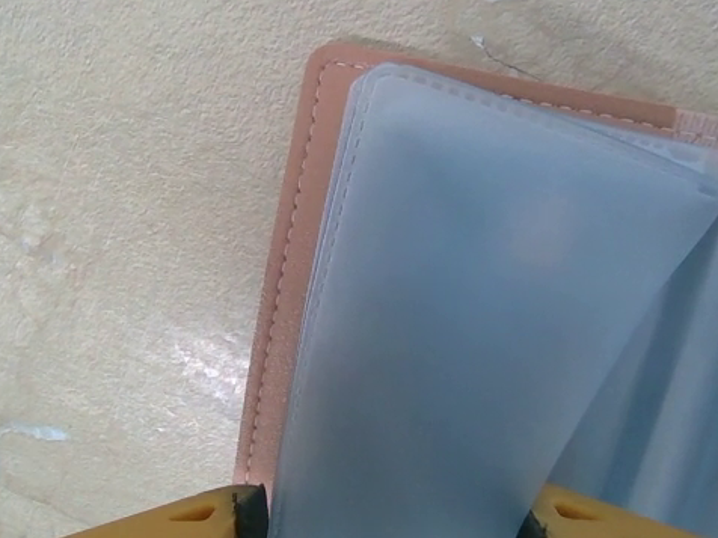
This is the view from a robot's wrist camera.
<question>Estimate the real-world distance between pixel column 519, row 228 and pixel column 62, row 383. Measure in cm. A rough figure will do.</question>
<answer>approximately 10 centimetres</answer>
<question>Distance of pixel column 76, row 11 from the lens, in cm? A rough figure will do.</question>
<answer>approximately 11 centimetres</answer>
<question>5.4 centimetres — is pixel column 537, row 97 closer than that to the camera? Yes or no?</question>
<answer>no</answer>
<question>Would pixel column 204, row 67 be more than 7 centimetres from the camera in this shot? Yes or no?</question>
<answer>yes</answer>
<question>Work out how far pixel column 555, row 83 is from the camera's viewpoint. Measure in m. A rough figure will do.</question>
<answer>approximately 0.09 metres</answer>
